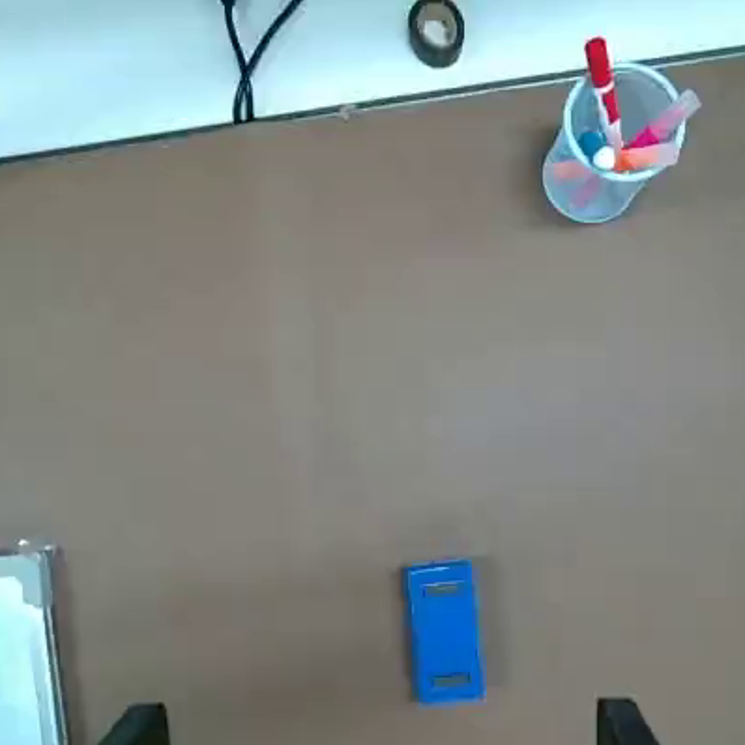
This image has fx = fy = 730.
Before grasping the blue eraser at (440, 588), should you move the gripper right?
Yes.
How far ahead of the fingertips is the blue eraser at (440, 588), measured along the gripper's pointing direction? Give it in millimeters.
404
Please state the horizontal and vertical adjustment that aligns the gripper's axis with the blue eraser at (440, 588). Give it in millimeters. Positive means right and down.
(16, 101)
